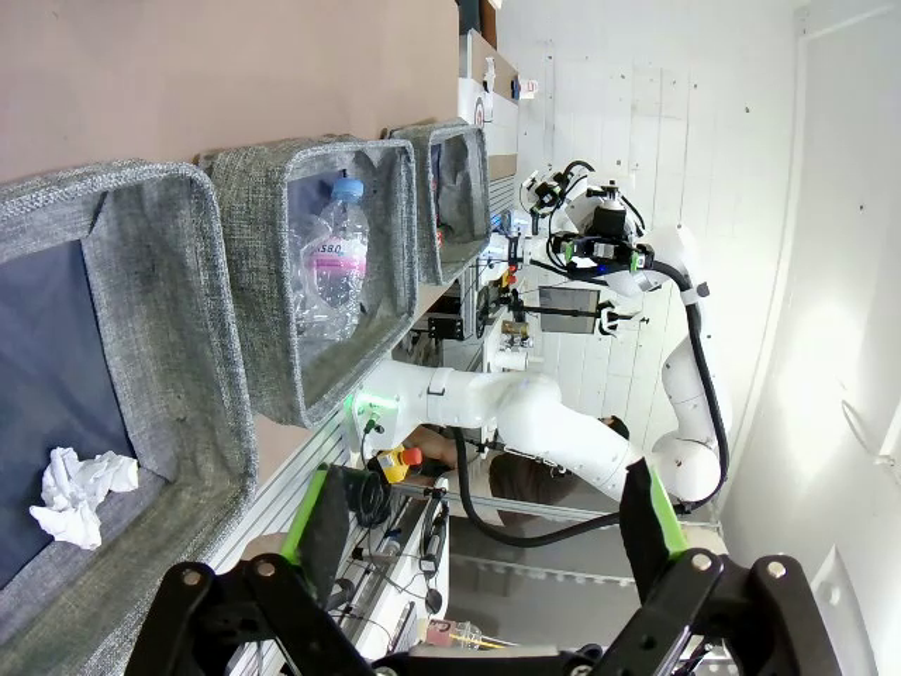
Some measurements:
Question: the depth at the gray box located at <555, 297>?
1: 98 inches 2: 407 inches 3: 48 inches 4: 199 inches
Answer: 1: 98 inches

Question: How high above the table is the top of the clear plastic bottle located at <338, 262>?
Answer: 2 inches

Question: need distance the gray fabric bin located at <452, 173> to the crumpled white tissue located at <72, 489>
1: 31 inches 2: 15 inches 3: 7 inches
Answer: 1: 31 inches

